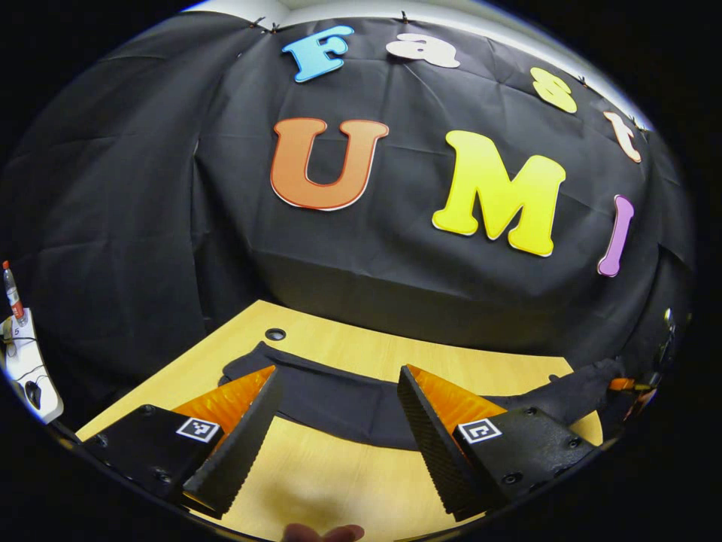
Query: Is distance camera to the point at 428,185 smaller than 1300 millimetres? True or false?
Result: true
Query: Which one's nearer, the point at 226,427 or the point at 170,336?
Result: the point at 226,427
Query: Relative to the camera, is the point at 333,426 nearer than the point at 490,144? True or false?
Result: true
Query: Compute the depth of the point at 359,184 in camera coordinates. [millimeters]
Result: Depth: 570 millimetres.
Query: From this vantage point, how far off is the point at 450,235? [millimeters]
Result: I'd estimate 548 millimetres.
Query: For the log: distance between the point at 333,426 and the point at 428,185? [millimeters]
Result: Approximately 603 millimetres.
